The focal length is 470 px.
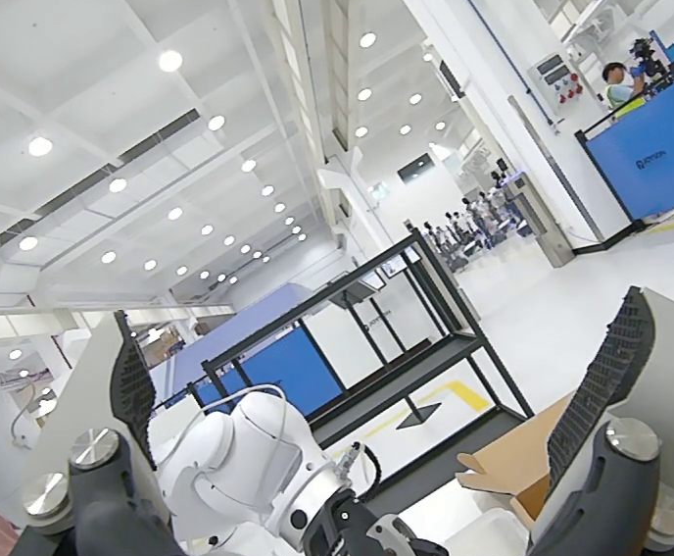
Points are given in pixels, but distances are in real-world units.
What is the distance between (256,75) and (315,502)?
18.098 ft

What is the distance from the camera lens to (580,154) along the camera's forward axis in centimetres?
382.7

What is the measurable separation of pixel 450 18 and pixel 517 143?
1.156 m

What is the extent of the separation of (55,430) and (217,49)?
5.215 m

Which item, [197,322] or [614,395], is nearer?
[614,395]

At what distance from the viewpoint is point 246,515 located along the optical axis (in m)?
0.420

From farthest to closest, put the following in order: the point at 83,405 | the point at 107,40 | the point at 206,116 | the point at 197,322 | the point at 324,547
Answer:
the point at 197,322
the point at 206,116
the point at 107,40
the point at 324,547
the point at 83,405

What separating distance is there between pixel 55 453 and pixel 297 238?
20.541ft

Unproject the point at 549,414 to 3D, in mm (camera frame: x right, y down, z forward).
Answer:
(304, 211, 687)

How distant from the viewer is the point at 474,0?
11.827 ft

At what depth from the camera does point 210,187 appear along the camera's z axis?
623.0 cm

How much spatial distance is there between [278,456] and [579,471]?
38.0cm

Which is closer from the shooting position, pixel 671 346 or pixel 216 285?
pixel 671 346

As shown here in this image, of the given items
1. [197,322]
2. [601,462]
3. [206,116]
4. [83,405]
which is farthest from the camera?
[197,322]

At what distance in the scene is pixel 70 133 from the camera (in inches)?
169.44

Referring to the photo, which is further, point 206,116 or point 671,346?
point 206,116

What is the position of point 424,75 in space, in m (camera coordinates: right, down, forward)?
(0.945, -2.402, 5.736)

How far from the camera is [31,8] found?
333.5 cm

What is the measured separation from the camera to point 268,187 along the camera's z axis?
258.09 inches

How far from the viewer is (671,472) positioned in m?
0.078

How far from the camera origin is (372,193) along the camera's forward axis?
5858 millimetres

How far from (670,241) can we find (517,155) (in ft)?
4.798

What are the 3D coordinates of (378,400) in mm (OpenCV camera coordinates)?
(101, 418, 1547)
